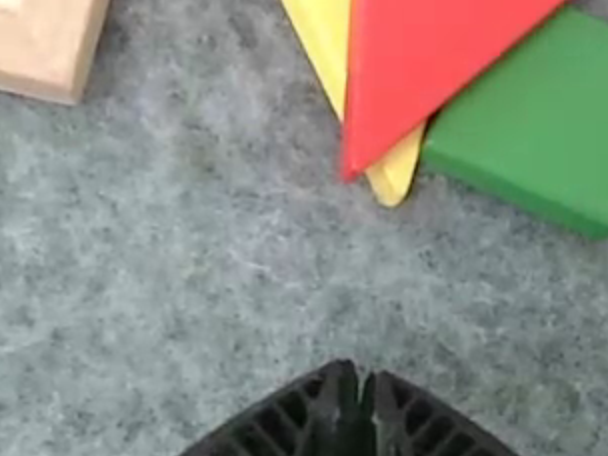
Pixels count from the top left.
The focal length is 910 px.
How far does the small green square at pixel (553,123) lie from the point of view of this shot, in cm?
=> 15.2 centimeters.
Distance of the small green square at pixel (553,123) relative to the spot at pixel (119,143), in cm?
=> 7.2 centimeters.
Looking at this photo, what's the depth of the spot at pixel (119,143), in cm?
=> 15.3 centimeters.
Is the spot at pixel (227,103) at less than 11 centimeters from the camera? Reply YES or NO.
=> NO.
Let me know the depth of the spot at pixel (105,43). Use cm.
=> 15.6 centimeters.
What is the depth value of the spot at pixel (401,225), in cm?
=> 15.5 centimeters.
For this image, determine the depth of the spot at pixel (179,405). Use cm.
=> 14.6 centimeters.
